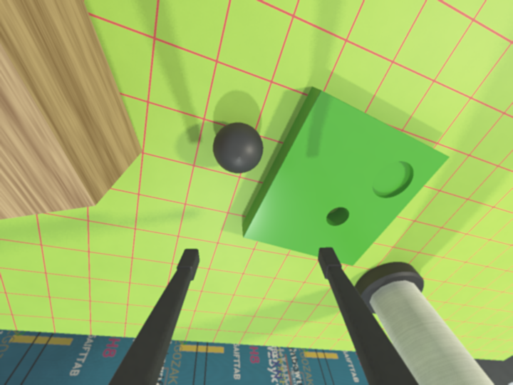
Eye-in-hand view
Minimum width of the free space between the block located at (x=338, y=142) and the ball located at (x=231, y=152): 19 millimeters
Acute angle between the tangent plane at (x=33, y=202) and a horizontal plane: 0 deg
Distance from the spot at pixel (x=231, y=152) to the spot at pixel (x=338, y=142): 88 millimeters
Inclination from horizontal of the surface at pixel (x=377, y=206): 0 deg
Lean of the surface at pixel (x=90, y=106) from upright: 0 deg
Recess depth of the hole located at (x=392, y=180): 5 millimeters
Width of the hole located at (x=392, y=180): 39 millimeters
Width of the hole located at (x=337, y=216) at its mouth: 23 millimeters
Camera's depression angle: 58 deg
